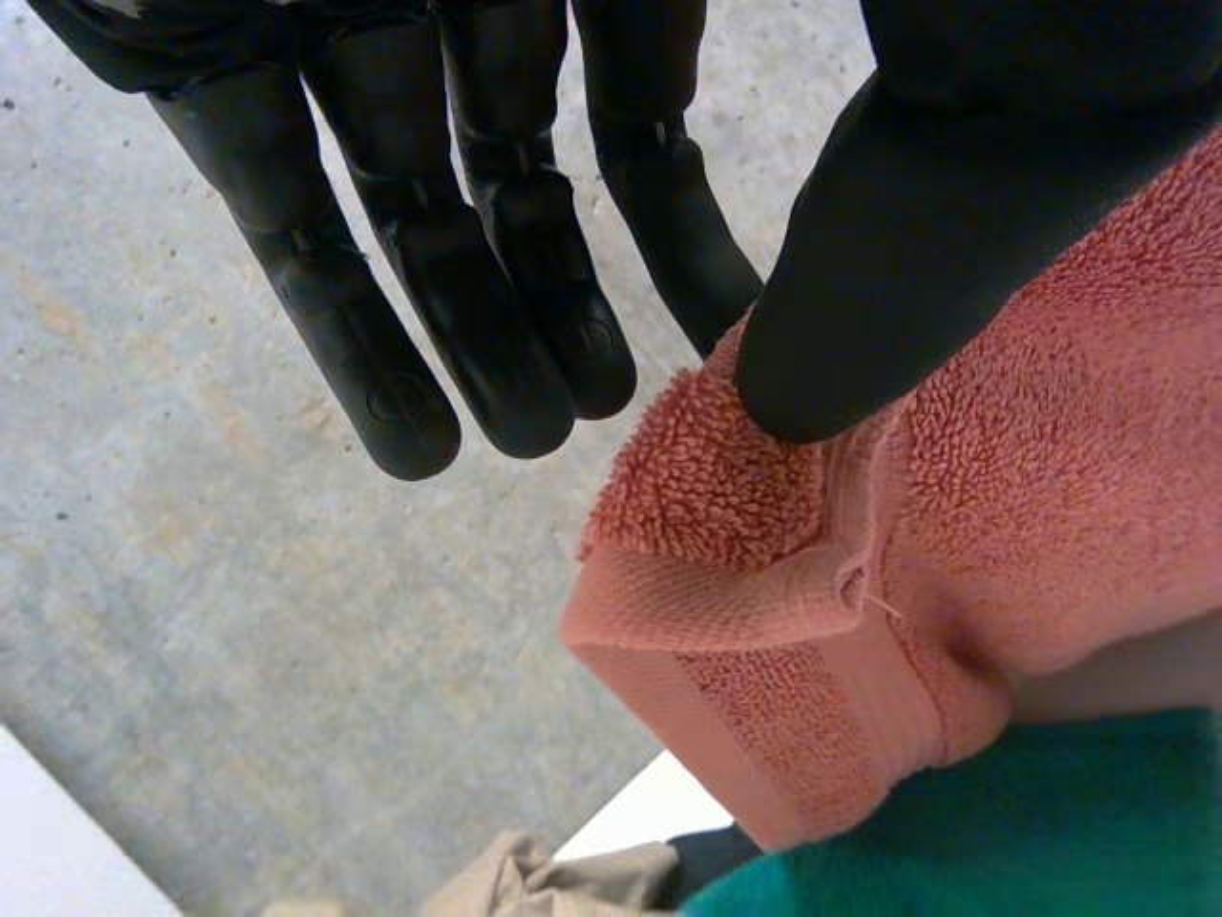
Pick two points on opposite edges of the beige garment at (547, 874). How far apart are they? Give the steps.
Actual span ≈ 10.8 cm
Edges: (461, 874), (667, 874)
Span in the image = 667 - 461 = 206 px
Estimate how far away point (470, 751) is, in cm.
62.8
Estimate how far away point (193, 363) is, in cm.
59.8
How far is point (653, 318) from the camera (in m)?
0.676
